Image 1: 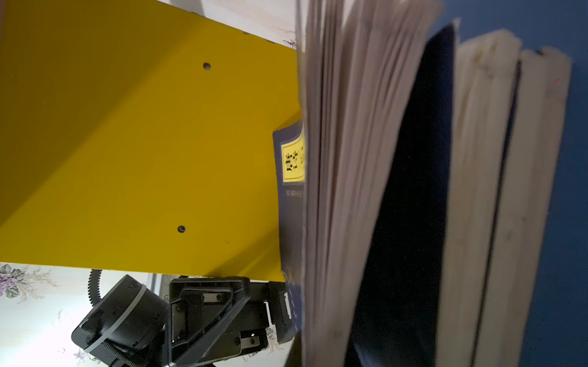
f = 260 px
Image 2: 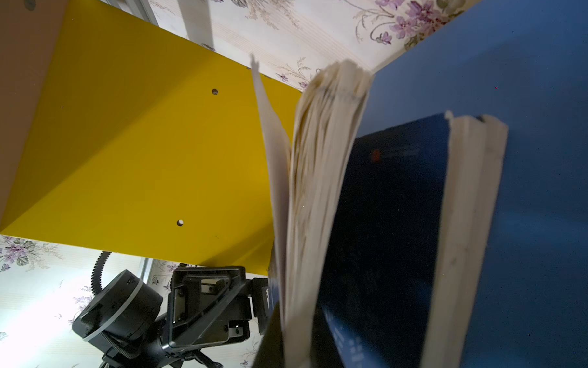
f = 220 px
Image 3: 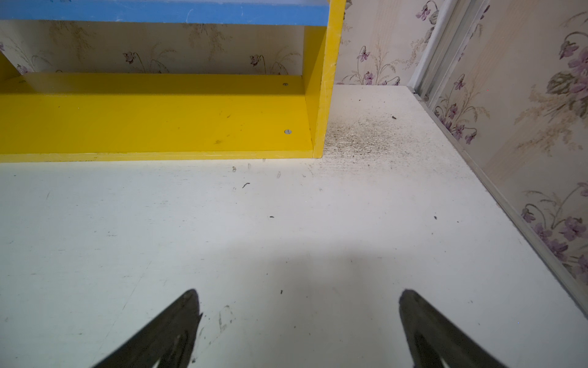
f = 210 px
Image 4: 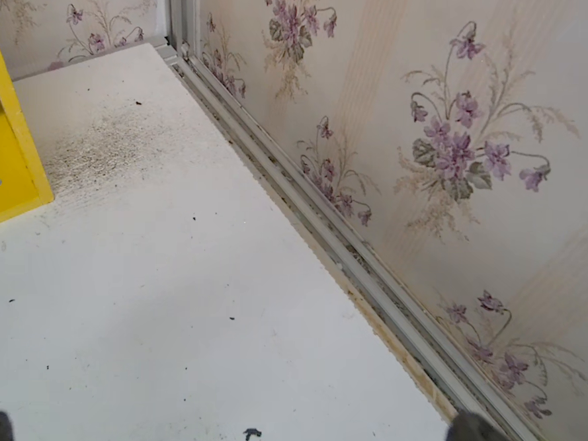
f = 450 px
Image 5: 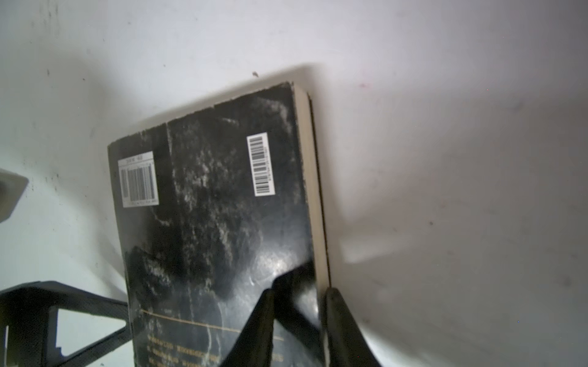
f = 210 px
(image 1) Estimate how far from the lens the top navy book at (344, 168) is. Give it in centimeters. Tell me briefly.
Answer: Around 6.7 centimeters.
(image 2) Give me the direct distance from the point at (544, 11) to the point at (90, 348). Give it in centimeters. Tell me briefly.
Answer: 97.3 centimeters
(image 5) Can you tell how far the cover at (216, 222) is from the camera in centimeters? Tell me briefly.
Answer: 9.6 centimeters from the camera.
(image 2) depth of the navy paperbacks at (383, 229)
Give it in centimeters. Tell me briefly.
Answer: 10.0 centimeters or so.
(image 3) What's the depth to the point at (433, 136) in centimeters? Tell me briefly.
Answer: 29.9 centimeters.
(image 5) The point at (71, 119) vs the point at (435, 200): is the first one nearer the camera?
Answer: nope
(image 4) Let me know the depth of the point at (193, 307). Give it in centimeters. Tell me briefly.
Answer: 36.8 centimeters.
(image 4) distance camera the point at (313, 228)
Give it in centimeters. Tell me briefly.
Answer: 45.8 centimeters, roughly.
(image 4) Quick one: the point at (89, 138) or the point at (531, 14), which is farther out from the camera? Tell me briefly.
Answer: Looks like the point at (89, 138).
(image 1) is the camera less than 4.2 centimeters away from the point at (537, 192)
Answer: nope
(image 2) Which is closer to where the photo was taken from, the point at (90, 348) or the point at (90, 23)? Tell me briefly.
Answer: The point at (90, 23), I think.
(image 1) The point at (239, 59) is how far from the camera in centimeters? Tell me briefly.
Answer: It's about 23.2 centimeters away.
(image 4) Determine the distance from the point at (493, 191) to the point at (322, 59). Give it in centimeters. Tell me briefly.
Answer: The distance is about 19.4 centimeters.
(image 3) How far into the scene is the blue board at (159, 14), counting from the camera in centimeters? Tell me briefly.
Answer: Close to 15.0 centimeters.
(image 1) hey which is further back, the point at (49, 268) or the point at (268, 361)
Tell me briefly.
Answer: The point at (268, 361) sits farther back.
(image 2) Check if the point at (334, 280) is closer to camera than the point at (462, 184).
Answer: nope
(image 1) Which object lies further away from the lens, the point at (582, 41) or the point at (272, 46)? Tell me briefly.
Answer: The point at (272, 46), by depth.
